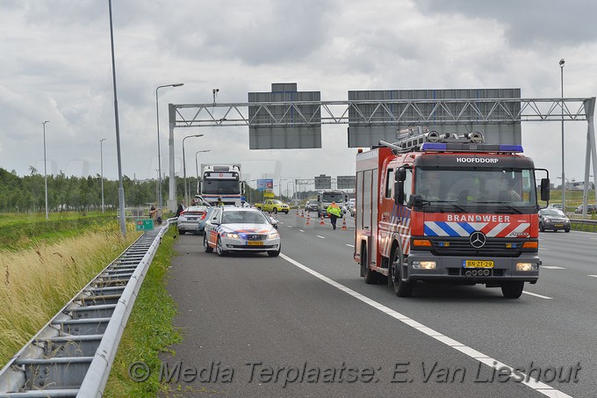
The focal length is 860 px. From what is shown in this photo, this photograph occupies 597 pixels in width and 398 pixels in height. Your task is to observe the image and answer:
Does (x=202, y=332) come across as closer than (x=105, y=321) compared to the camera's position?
No

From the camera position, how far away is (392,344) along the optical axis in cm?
966

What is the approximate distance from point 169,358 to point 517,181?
7.43m

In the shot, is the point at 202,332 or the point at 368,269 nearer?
the point at 202,332

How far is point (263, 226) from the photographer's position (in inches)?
1040

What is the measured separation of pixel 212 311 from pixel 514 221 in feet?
16.5

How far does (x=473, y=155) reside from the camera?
1415 cm

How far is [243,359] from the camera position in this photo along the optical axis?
8797 millimetres

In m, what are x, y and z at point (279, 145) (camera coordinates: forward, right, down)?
(54.66, -1.19, -3.39)

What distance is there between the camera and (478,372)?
318 inches

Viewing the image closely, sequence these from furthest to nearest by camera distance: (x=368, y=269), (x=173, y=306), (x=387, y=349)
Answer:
1. (x=368, y=269)
2. (x=173, y=306)
3. (x=387, y=349)

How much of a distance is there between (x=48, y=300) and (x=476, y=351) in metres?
6.35

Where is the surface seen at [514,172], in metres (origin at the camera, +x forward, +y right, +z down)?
(14.15, 3.53, -0.43)

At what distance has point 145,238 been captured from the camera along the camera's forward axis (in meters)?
25.2

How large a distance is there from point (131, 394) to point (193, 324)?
4797 mm

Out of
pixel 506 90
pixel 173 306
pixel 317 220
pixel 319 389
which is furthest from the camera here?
pixel 317 220

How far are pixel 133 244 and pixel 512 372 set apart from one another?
49.5 feet

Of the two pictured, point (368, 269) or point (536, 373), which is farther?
point (368, 269)

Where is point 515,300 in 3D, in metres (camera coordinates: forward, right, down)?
(14.45, 3.63, 1.69)

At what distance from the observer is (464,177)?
14.0m

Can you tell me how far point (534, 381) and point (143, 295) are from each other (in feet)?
24.9

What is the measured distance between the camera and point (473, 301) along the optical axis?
46.4 ft

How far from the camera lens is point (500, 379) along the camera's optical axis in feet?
25.4
